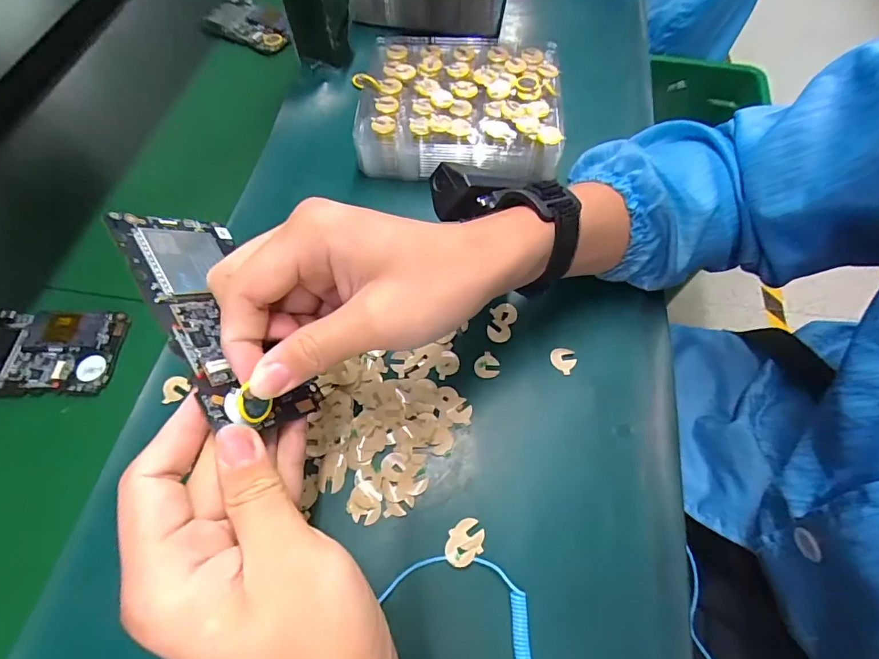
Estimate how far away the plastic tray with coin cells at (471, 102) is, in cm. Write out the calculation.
Endpoints: (354, 120), (563, 118)
True size ≈ 19.0 cm
Apparent size = sqrt((563 - 354)^2 + (120 - 118)^2) = 209 px
Focal length ≈ 450 px
Distance from the camera = focal length * true size / apparent size = 450 * 19.0 / 209 = 40.9 cm
